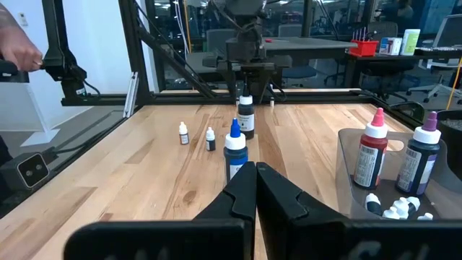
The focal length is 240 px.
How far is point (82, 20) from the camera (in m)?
3.038
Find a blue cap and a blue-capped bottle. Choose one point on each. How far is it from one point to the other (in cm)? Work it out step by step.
Blue cap: at (234, 133), depth ≈ 31.3 cm
Blue-capped bottle: at (234, 150), depth ≈ 31.4 cm
Offset in the image plane ≈ 2.2 cm
Depth offset = 31.4 - 31.3 = 0.1 cm
Total distance = √(offset in the image plane² + depth offset²) = √(2.2² + 0.1²) = 2.2 cm
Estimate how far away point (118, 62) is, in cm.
344.2
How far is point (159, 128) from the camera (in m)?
0.594
